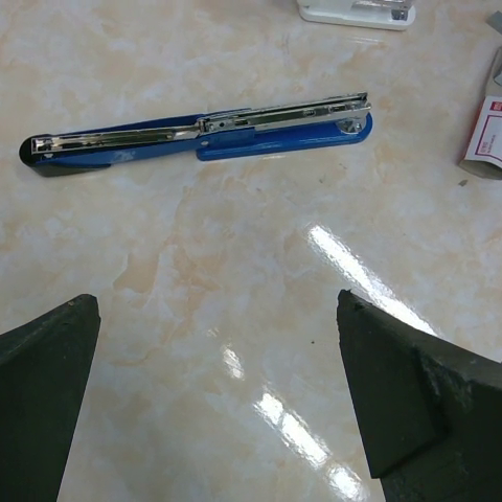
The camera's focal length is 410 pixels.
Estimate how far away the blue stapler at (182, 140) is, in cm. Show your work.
Actual size ≈ 28.8 cm
Edges: (23, 161), (370, 116)
Size in pixels = sqrt((370 - 23)^2 + (161 - 116)^2) = 350 px
Depth = focal length * actual size / size in pixels = 410 * 28.8 / 350 = 33.7 cm
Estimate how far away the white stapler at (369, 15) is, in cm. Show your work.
Actual size ≈ 10.5 cm
Edges: (301, 15), (415, 15)
Size in pixels = 415 - 301 = 114 px
Depth = focal length * actual size / size in pixels = 410 * 10.5 / 114 = 37.8 cm
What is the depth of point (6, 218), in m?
0.33
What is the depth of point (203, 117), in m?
0.33
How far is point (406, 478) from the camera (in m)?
0.09
